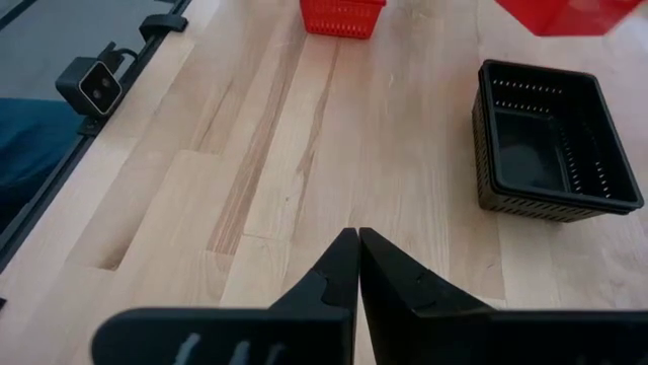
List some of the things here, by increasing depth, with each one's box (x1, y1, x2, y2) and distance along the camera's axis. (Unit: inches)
1. black camera: [56, 57, 123, 119]; 12.6 in
2. black plastic basket: [473, 60, 643, 222]; 13.7 in
3. blue fabric: [0, 98, 83, 232]; 25.3 in

